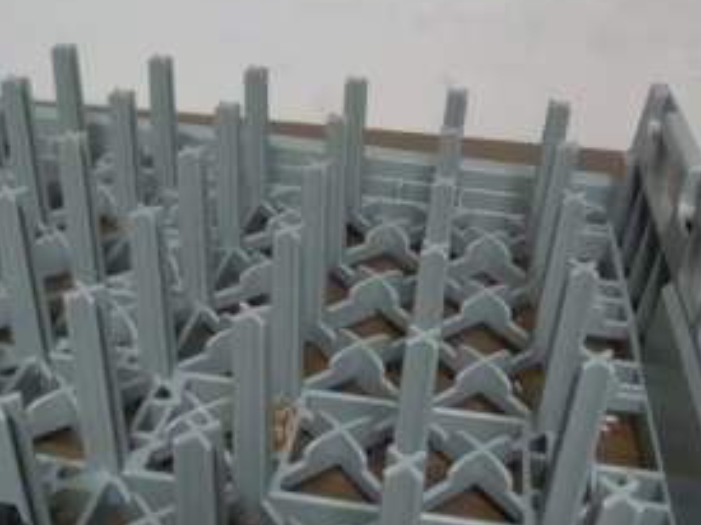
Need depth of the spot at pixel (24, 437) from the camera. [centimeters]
22.7

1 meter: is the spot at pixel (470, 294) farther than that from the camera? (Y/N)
N

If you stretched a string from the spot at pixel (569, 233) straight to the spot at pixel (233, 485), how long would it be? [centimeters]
16.5

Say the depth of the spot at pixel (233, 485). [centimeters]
29.7

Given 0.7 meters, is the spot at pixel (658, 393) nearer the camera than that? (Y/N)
Y

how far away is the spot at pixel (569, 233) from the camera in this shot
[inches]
13.3

